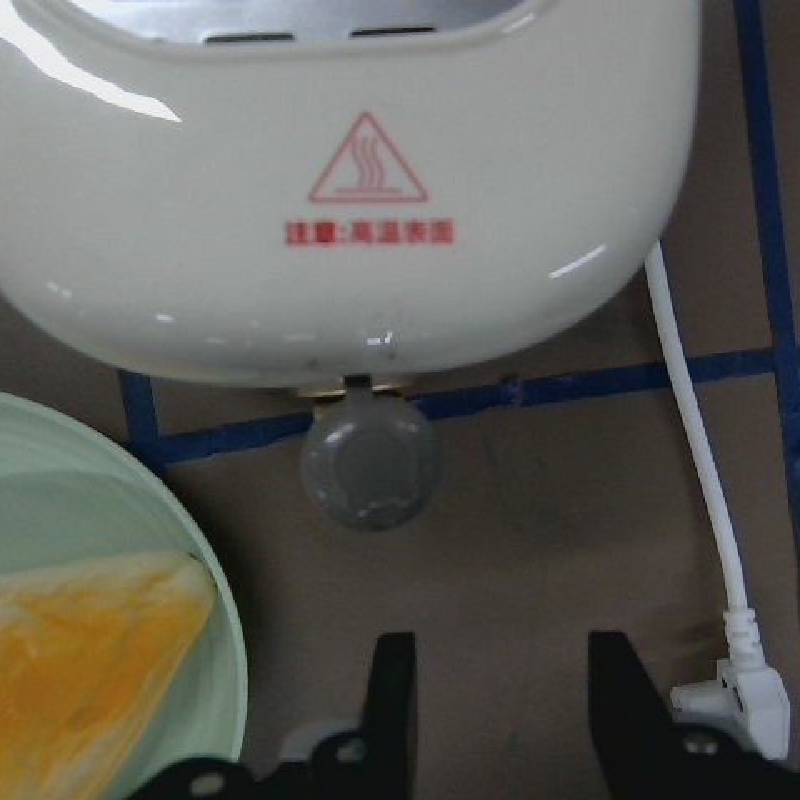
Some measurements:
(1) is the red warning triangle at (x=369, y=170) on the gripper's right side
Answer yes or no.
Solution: No.
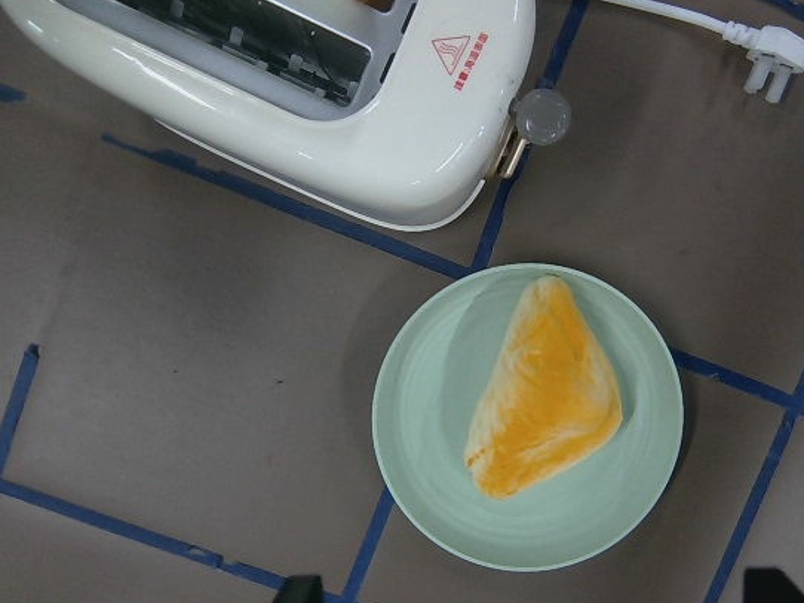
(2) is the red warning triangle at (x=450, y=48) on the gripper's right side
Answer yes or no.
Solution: No.
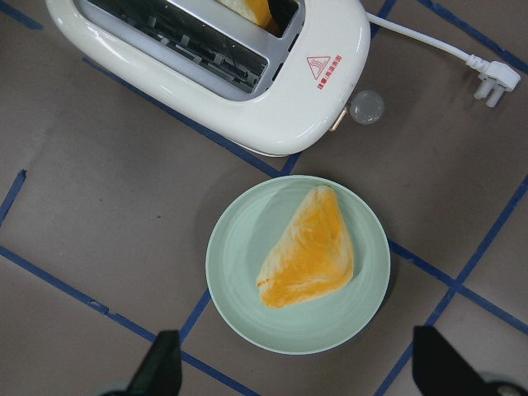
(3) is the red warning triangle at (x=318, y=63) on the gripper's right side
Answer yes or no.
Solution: Yes.
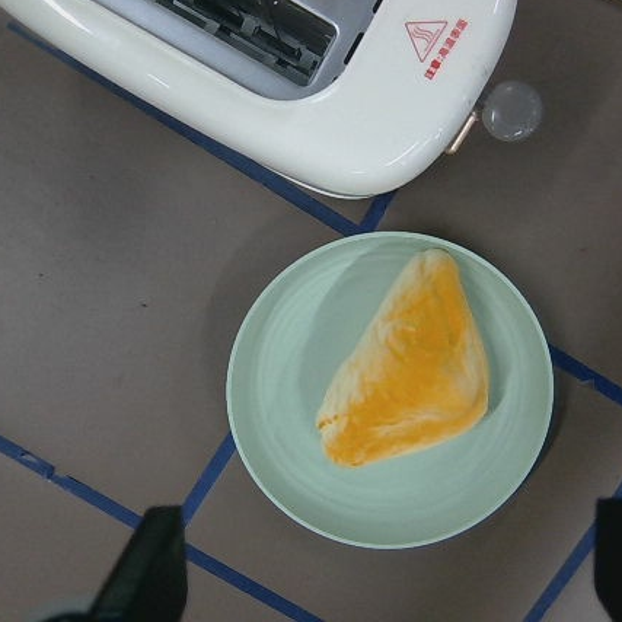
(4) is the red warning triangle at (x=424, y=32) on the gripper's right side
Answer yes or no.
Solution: Yes.
